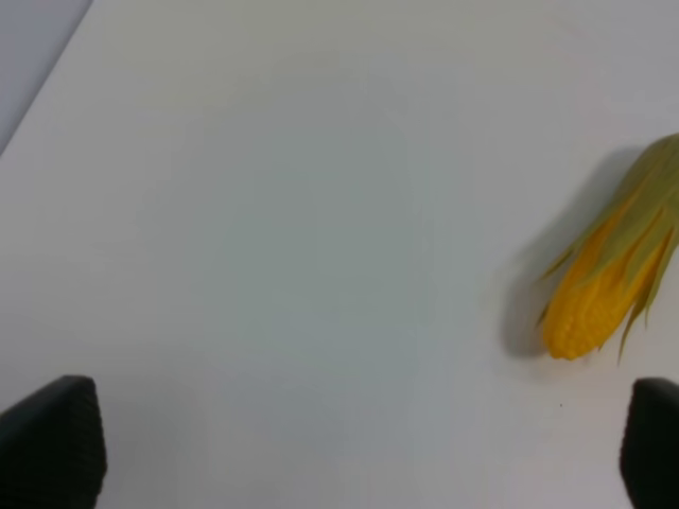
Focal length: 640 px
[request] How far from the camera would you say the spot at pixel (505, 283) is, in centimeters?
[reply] About 41.0 cm.
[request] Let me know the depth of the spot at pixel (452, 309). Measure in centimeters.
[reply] Around 39.9 cm.
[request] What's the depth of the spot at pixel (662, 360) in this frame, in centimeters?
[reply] Maybe 38.9 cm.
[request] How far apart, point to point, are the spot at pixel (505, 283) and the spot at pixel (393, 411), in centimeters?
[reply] Around 11.3 cm, point to point.
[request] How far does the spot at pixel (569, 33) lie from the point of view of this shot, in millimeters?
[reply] Estimated at 508 mm.
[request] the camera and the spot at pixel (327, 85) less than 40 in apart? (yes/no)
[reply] Yes
